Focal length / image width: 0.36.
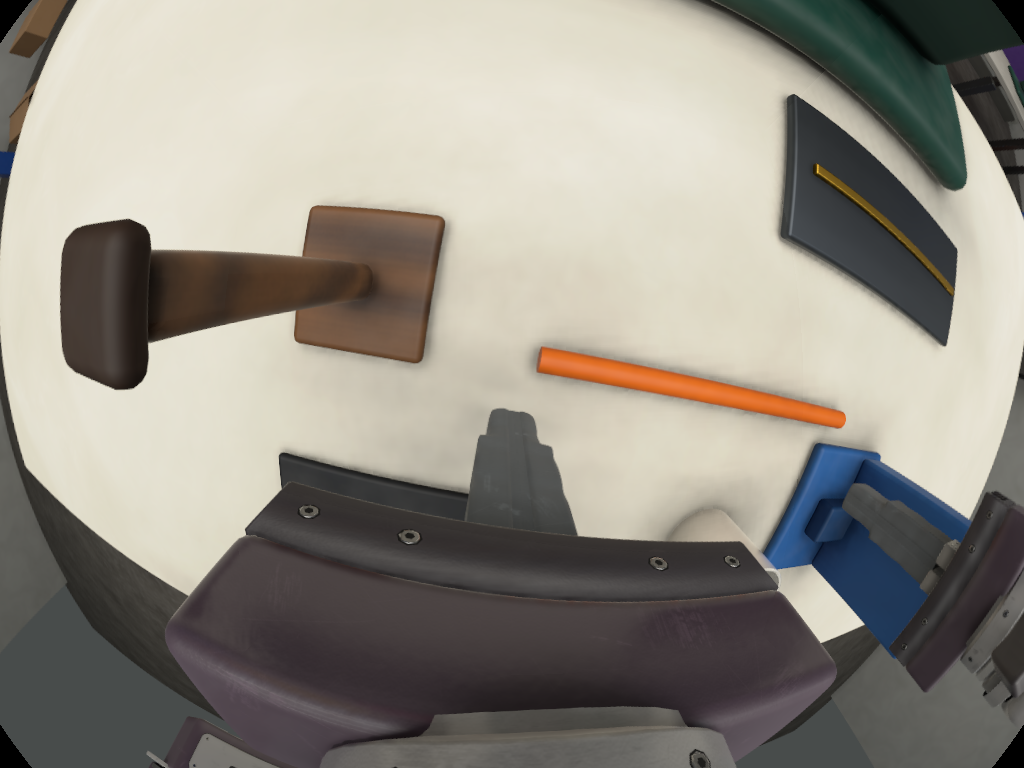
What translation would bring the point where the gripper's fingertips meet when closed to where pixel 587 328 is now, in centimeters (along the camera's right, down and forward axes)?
(4.8, -5.8, 3.8)

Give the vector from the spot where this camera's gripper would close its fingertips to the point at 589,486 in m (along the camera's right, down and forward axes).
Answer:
(0.056, 0.048, 0.067)

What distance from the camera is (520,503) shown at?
10.2cm

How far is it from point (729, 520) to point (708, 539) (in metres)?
0.033

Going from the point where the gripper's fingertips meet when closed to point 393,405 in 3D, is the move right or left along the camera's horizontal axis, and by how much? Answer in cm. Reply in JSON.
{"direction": "left", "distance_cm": 7.5}

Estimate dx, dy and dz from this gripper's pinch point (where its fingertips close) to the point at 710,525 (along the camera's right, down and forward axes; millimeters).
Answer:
(153, 83, 56)

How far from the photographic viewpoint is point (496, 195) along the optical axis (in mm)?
200

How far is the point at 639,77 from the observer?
0.177m

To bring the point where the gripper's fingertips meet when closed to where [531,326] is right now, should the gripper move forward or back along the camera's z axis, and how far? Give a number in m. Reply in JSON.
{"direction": "forward", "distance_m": 0.037}

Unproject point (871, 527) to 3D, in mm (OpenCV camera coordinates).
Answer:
(248, 99, 155)

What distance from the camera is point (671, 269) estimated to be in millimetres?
213

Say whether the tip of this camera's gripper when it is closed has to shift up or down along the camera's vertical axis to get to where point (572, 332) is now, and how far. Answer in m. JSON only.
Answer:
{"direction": "up", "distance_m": 0.056}

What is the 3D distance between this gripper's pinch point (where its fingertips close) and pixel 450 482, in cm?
8.8

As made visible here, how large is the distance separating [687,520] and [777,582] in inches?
3.59

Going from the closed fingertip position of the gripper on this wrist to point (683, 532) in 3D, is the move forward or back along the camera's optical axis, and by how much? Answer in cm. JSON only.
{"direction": "forward", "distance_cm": 6.8}

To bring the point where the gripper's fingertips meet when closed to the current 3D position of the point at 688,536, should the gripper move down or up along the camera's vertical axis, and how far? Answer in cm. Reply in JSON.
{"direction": "down", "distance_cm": 9.2}

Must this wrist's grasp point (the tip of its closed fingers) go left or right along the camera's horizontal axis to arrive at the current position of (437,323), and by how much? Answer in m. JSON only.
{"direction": "left", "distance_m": 0.043}

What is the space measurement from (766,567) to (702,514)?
76 millimetres

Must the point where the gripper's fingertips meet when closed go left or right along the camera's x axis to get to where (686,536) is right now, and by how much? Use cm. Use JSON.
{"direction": "right", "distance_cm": 13.6}

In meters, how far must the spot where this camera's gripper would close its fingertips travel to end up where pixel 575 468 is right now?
0.085
